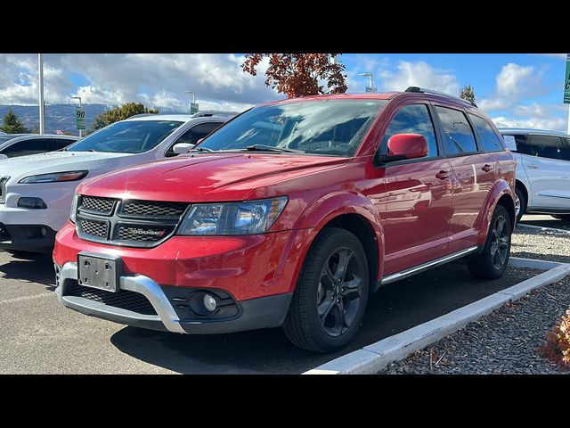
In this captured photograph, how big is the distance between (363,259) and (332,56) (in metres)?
8.77

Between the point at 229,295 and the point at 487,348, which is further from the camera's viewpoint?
the point at 487,348

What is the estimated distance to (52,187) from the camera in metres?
5.44

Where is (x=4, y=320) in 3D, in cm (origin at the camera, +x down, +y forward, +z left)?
(86, 446, 228)

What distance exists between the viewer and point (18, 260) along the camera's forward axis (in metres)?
6.72

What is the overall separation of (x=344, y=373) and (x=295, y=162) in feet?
4.80

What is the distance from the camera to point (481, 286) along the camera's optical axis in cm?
577

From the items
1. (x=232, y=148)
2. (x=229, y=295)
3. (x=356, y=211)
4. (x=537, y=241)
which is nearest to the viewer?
(x=229, y=295)

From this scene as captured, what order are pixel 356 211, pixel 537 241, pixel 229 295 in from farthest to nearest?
pixel 537 241 > pixel 356 211 > pixel 229 295

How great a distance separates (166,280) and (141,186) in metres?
0.65

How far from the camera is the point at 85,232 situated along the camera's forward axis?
3676mm

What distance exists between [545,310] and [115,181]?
3.67 meters

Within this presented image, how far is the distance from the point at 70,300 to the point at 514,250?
638cm

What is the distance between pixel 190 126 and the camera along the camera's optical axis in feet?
23.1

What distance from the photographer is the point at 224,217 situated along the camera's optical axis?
321cm

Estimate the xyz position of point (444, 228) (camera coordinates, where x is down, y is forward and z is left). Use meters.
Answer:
(0.13, 4.91, -1.42)

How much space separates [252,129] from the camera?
4.80 metres

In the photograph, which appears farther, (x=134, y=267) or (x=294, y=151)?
(x=294, y=151)

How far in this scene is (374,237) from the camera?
399 centimetres

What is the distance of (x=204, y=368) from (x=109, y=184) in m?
1.36

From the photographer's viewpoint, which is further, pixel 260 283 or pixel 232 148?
pixel 232 148

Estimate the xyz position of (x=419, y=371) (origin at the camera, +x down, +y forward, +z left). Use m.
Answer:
(0.96, 3.36, -0.82)

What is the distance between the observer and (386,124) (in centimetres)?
436
